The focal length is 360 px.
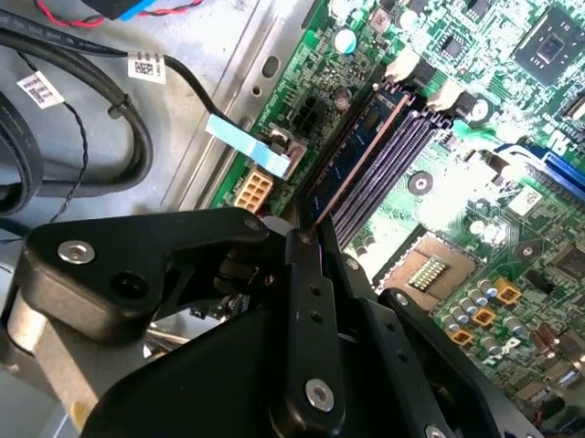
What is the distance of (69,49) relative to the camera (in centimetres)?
13.4

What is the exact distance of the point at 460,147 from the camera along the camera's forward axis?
0.161 metres

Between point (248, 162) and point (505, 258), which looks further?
point (505, 258)

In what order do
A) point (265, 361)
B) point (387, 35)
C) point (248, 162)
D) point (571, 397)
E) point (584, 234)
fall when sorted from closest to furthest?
point (265, 361) → point (387, 35) → point (248, 162) → point (584, 234) → point (571, 397)

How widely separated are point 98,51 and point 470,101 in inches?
5.54

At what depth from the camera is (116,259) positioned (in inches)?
2.79

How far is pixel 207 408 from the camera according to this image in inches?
2.27

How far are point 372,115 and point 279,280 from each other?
0.074 metres

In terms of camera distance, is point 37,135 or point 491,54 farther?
point 37,135

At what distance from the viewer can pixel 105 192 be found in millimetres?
171

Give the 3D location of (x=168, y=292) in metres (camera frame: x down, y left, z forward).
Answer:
(0.019, 0.031, 0.091)

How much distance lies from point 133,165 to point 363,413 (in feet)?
0.489

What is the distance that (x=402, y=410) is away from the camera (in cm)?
6.5

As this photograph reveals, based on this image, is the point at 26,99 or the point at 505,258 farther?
the point at 505,258

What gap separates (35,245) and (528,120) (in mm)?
182

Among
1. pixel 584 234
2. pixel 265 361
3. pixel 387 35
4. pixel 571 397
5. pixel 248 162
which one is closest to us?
pixel 265 361

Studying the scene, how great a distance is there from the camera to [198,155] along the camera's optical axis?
0.173 m

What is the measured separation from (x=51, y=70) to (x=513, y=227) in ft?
0.735

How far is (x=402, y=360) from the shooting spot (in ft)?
0.260

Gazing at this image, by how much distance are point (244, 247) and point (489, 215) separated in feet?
0.444

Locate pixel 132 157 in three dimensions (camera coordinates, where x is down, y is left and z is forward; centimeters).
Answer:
(-2.9, 7.6, 17.2)

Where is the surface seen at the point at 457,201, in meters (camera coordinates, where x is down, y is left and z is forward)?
(-0.008, -0.080, 0.174)

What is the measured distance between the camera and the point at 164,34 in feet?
0.480
